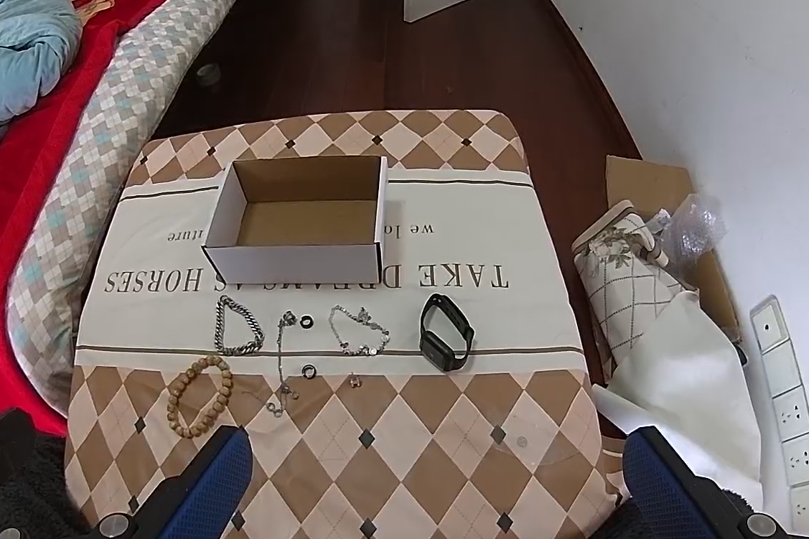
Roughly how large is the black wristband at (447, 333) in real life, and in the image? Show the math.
True span ≈ 7.5 cm
Opposite edges: (446, 372), (448, 297)
Span in pixels = √((448 − 446)² + (372 − 297)²) = 75 px
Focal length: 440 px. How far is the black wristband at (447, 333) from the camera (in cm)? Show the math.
Distance = focal length × true span ÷ span in pixels = 440 × 7.5 ÷ 75 = 44.0 cm
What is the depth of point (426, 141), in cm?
57.2
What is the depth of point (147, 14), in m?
0.720
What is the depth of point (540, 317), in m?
0.459
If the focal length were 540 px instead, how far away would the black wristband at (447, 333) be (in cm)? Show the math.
Distance = focal length × true span ÷ span in pixels = 540 × 7.5 ÷ 75 = 54.0 cm
